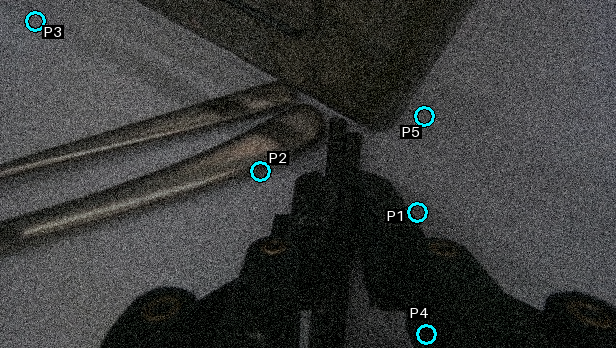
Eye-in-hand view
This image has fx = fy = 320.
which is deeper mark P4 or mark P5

mark P5

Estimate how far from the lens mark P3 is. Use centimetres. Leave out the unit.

13.5

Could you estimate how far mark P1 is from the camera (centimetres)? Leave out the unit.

11.3

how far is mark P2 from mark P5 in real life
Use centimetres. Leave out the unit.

6.8

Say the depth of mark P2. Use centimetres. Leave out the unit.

11.6

